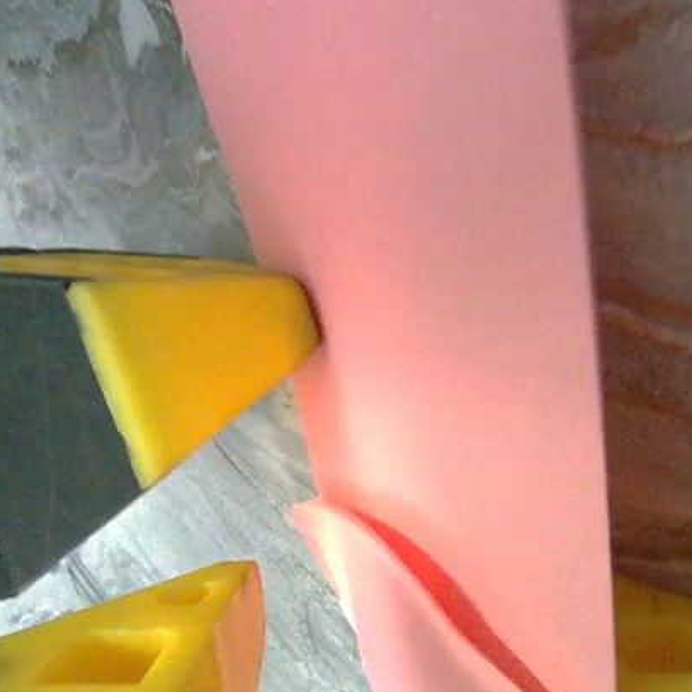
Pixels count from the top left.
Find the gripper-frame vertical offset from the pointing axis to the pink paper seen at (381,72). 2.6 in up
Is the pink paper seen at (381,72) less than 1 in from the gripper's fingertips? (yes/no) no
